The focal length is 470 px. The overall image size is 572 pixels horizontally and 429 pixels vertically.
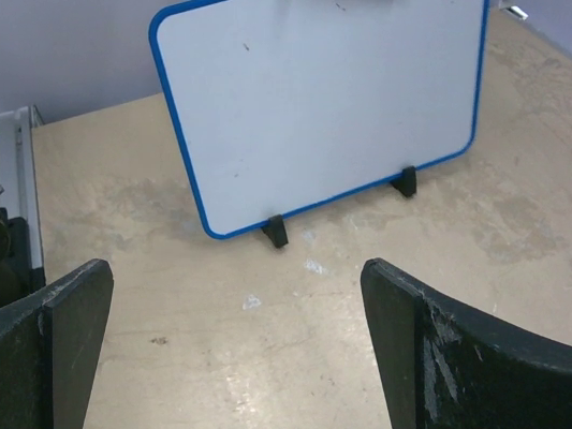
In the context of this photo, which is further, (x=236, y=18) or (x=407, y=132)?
(x=407, y=132)

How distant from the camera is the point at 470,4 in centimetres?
42.8

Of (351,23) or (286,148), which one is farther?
(286,148)

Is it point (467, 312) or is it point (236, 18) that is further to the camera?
point (236, 18)

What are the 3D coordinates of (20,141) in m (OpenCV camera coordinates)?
(-0.331, -0.092, 0.551)

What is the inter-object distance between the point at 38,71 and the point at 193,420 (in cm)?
46.3

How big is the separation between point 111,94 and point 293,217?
32.5 centimetres

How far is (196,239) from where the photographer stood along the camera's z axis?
0.465 m

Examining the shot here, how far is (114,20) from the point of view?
550 mm

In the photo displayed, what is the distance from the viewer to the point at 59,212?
48.5 centimetres

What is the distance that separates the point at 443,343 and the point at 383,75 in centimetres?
36.8

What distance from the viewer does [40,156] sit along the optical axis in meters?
0.538

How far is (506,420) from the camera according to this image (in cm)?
7.5

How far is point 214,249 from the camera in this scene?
458 mm

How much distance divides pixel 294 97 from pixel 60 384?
0.334 metres

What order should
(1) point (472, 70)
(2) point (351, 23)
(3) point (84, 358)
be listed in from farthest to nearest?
(1) point (472, 70) > (2) point (351, 23) > (3) point (84, 358)

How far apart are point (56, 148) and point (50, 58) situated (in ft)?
0.372

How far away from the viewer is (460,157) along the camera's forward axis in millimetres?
541

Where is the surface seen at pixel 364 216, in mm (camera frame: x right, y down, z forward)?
(79, 2, 486)

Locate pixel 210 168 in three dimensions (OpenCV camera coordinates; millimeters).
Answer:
(-66, -40, 405)

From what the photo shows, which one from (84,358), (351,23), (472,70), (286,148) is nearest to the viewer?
(84,358)

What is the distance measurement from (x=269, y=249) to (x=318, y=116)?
0.443ft

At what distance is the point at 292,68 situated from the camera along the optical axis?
387 mm
